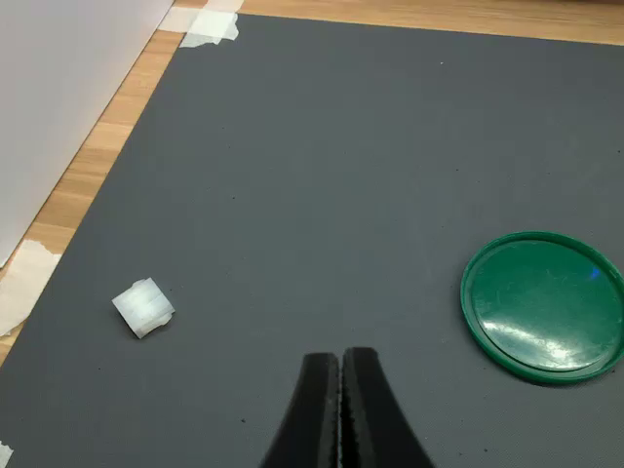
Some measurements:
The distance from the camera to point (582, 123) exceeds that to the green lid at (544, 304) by 71 millimetres.
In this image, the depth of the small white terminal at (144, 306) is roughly 330 millimetres.
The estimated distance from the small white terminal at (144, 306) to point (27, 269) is 88 millimetres.
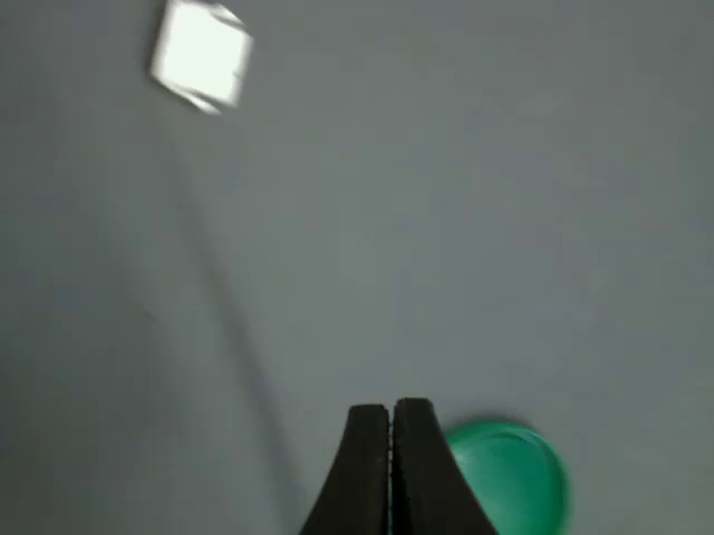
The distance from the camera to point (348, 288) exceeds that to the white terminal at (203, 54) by 38 millimetres.
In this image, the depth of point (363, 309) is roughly 259 millimetres.
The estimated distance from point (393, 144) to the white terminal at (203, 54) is 74 millimetres.
